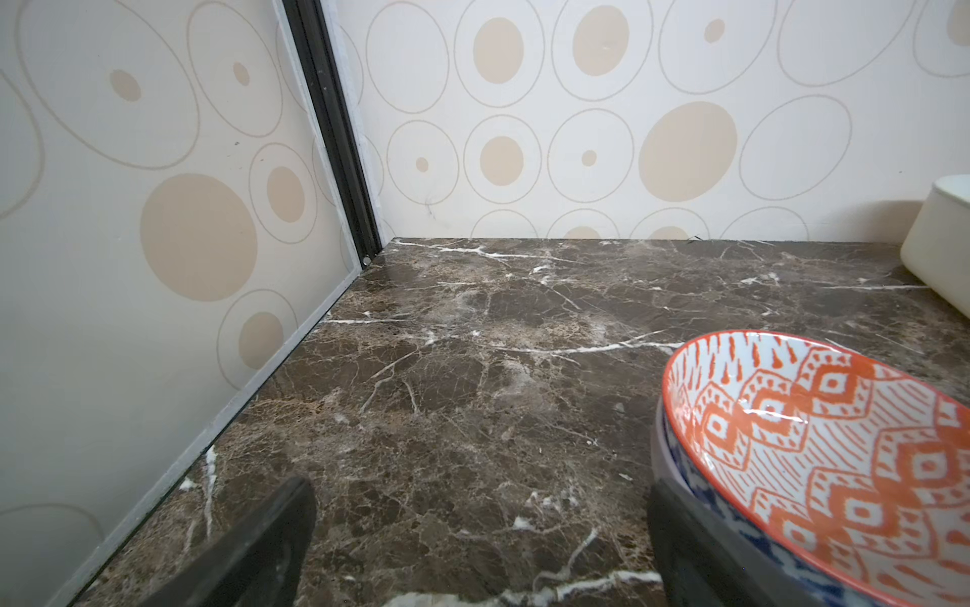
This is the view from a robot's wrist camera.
How far forward along the approach axis does the orange-patterned bowl at (x=820, y=445) sit relative to the gripper's fingertips?
5.7 centimetres.
quick check: the orange-patterned bowl at (x=820, y=445) left or right of the tool tip
Right.
